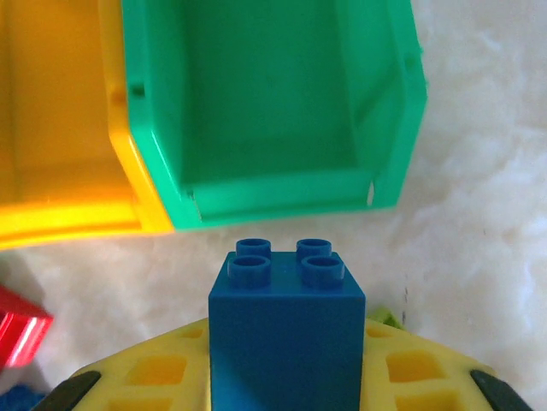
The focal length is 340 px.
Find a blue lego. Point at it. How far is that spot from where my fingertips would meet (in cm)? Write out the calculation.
Where the fingertips would meet: at (275, 336), depth ≈ 9.3 cm
Blue lego: at (287, 310), depth ≈ 6.2 cm
Forward = object depth - fingertip depth = 6.2 - 9.3 = -3.1 cm
Right of the fingertips ≈ 0.2 cm
Down from the fingertips ≈ -1.7 cm
Straight-line distance = √(forward² + right² + down²) = √((-3.1)² + 0.2² + (-1.7)²) = 3.5 cm
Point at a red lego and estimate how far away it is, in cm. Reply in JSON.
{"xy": [26, 323], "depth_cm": 19.6}
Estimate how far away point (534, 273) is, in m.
0.20
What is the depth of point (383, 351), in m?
0.07
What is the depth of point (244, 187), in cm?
16.6
